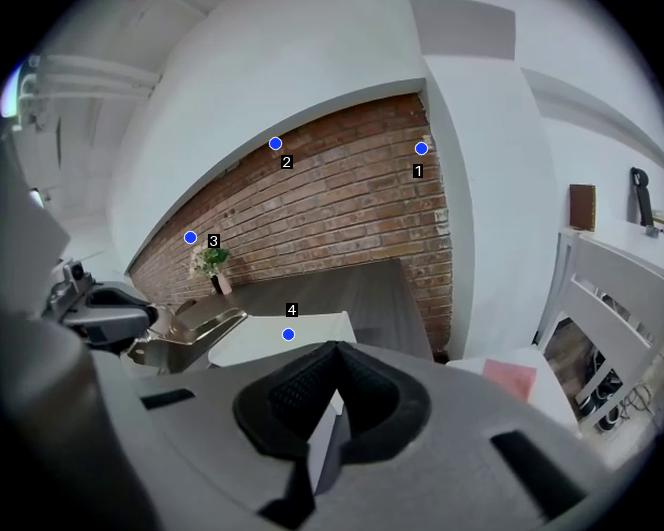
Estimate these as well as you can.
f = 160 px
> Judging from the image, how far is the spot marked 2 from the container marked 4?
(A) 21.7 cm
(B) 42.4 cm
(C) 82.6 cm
(C) 82.6 cm
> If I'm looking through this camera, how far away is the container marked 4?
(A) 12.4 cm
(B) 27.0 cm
(B) 27.0 cm
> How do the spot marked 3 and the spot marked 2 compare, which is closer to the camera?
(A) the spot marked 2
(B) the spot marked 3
(A) the spot marked 2
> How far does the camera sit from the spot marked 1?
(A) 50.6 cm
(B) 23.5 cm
(A) 50.6 cm
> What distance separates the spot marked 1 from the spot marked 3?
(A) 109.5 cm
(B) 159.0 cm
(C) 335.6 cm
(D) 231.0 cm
(B) 159.0 cm
